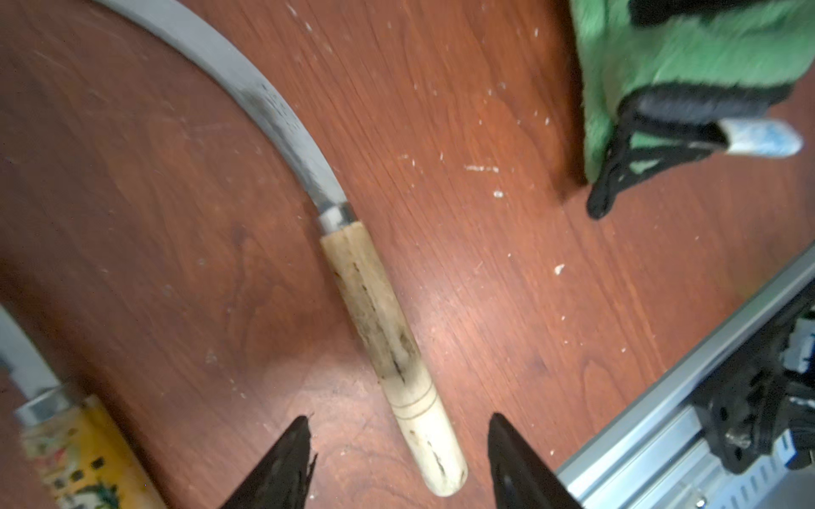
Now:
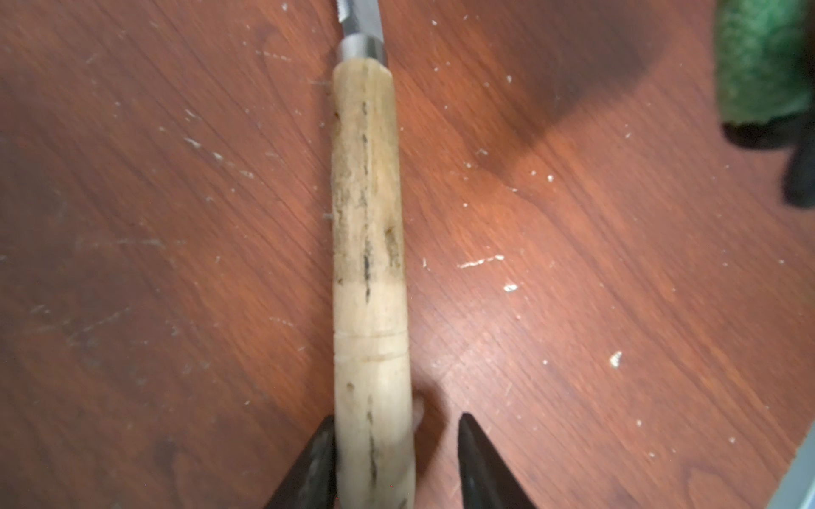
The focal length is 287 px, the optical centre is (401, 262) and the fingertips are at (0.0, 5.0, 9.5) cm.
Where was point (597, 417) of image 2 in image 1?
[535, 304]
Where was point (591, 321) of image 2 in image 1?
[549, 237]
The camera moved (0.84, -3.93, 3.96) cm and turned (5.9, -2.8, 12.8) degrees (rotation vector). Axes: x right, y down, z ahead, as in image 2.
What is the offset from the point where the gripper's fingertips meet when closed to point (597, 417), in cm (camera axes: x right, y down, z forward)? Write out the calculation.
Match in image 1: (535, 304)
Lens distortion: small
With the camera's turn undone = (535, 304) rotated by (-5.9, 2.8, -12.8) degrees = (564, 302)
Disparity in y = 302 − 417 = -115 px
Pixels from centre = 302 − 262 = 40 px
Depth = (focal length × move down − pixels from centre × move ahead) / disparity = (287 × (-3.93) − 40 × 3.96) / (-115) = (-1127.91 − 158.4) / (-115) = -1286.31 / (-115) = 11.2 cm
Right of the camera ≈ 7.7 cm
Down from the camera ≈ 5.7 cm
From the fingertips = (right, down, depth) − fingertips = (7.7, 5.7, 11.2) − (0.0, 5.0, 9.5) = (7.7, 0.7, 1.7) cm
If I closed now, would that point be between the fingertips? no
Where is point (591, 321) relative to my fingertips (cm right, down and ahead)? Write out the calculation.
Match in image 1: (549, 237)
Lens distortion: small
With the camera's turn undone = (549, 237) rotated by (-5.9, 2.8, -12.8) degrees = (559, 232)
Disparity in y = 232 − 321 = -89 px
Pixels from centre = 232 − 262 = -30 px
Depth = (focal length × move down − pixels from centre × move ahead) / disparity = (287 × (-3.93) − (-30) × 3.96) / (-89) = (-1127.91 − (-118.8)) / (-89) = -1009.11 / (-89) = 11.3 cm
Right of the camera = (x − centre x) × depth / focal length = (591 − 401) × 11.3 / 287 = 7.5 cm
Down from the camera = (y − centre y) × depth / focal length = (321 − 262) × 11.3 / 287 = 2.3 cm
From the fingertips = (right, down, depth) − fingertips = (7.5, 2.3, 11.3) − (0.0, 5.0, 9.5) = (7.5, -2.7, 1.8) cm
If I closed now, would that point be between the fingertips? no
